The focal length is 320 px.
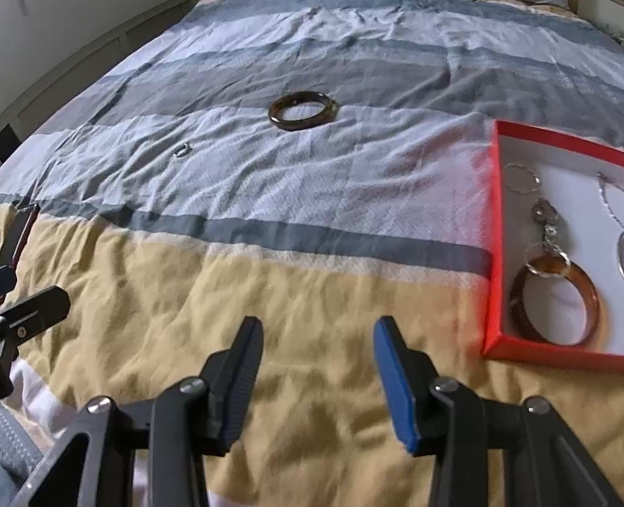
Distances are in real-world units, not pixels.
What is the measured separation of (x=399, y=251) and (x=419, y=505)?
0.164 metres

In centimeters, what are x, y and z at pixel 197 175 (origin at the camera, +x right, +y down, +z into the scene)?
(-11.7, -7.9, 30.6)

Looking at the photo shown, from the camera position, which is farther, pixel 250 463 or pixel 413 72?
pixel 413 72

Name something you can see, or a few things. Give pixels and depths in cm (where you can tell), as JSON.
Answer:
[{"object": "red box", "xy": [495, 254]}, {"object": "striped duvet", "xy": [323, 254], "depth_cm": 22.5}, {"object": "amber bangle", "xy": [556, 302]}, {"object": "small silver ring", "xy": [181, 149]}]

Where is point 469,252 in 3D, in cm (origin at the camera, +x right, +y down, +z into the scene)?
(11.1, 0.0, 20.9)

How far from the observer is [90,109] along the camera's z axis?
52.7 centimetres

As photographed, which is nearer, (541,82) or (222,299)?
(222,299)

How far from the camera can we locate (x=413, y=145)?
0.282 metres

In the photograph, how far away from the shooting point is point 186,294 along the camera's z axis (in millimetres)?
225

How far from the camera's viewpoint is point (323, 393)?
0.546ft

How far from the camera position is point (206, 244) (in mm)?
250

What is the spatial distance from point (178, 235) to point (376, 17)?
2.237ft

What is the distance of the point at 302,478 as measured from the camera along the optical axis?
5.53 inches

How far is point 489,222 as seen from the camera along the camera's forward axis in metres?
0.220

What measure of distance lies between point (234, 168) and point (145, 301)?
5.96 inches

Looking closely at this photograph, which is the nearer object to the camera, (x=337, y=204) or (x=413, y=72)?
(x=337, y=204)

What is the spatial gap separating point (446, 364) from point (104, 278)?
275 mm

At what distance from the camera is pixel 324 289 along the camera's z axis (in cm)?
20.7
